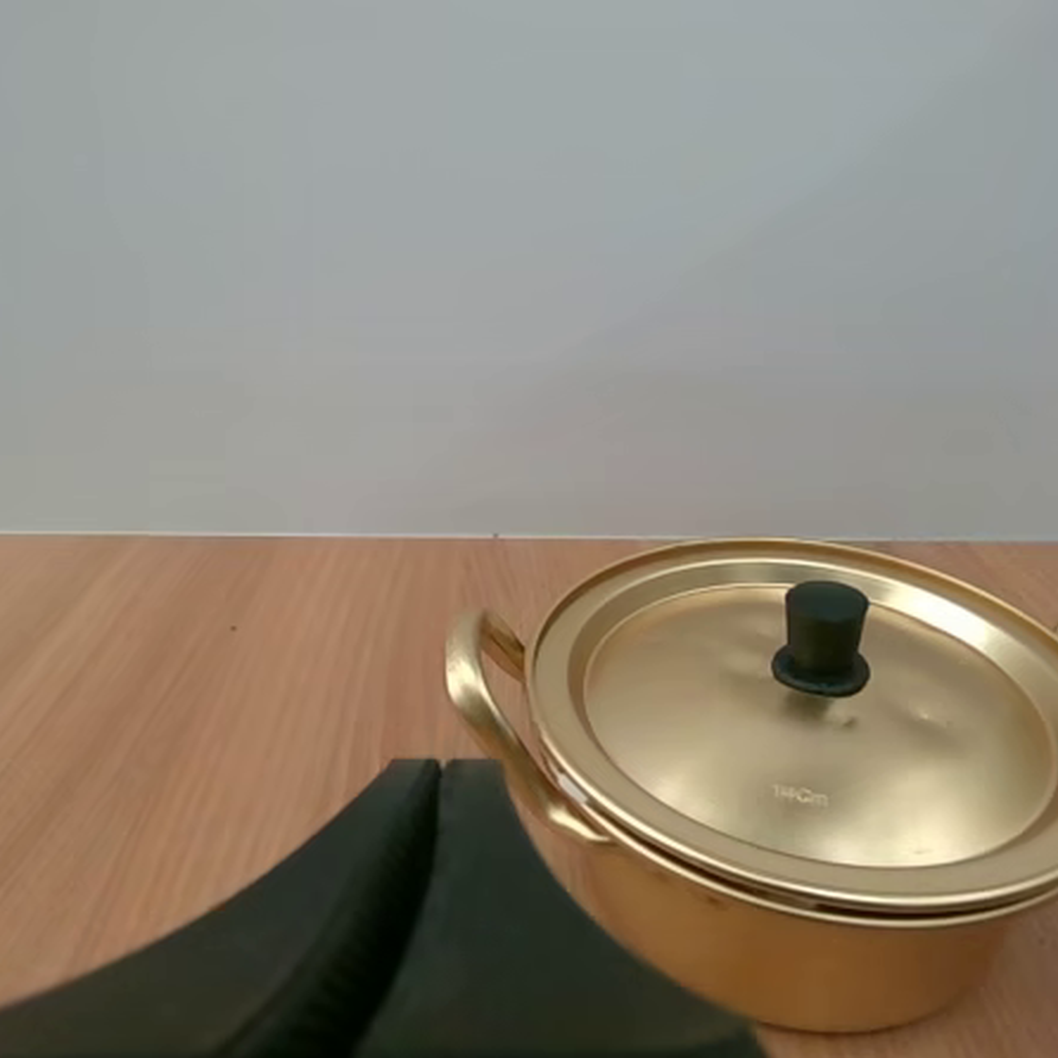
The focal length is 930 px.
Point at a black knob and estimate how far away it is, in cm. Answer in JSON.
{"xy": [821, 663], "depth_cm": 25.8}
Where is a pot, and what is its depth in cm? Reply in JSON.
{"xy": [805, 769], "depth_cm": 23.6}
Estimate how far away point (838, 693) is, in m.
0.255
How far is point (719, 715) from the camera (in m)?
0.255
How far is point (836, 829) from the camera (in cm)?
22.1
